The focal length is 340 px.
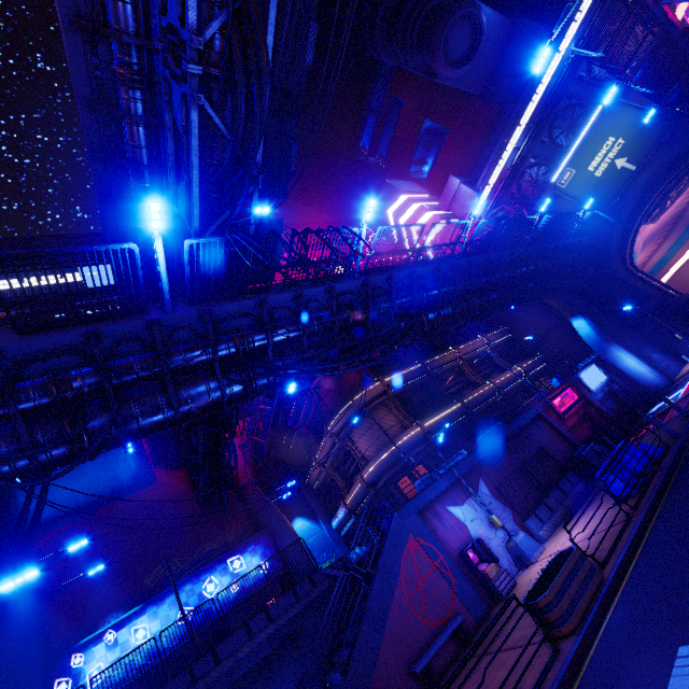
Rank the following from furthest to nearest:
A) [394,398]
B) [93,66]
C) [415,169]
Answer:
[415,169] > [394,398] > [93,66]

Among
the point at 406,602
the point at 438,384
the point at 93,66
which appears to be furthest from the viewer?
the point at 438,384

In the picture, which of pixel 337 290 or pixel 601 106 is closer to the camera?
pixel 337 290

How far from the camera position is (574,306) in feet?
102

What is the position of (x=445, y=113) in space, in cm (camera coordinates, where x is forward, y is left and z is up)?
(4947, -1445, 3316)

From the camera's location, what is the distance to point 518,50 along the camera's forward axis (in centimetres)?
4153

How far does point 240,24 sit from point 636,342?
116 feet

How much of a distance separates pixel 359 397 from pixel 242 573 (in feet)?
45.8

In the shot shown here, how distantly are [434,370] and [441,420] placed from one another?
581 centimetres

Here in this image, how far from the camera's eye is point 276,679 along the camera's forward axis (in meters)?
14.8

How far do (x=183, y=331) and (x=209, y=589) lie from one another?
18971mm

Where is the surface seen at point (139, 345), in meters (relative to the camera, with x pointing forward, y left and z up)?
(10.54, 6.27, -0.02)

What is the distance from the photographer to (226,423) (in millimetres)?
17547

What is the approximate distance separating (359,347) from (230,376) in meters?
5.39

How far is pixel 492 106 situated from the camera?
44375mm

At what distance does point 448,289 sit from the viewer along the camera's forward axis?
17797 millimetres

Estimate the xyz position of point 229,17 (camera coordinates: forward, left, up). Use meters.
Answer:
(7.49, 2.49, 7.11)

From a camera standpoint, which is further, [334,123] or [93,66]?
[334,123]

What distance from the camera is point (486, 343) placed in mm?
36094

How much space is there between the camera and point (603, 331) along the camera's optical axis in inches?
1123

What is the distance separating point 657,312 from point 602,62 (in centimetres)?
2471

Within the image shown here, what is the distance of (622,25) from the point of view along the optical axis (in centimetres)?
1440

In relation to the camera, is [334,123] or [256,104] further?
[334,123]
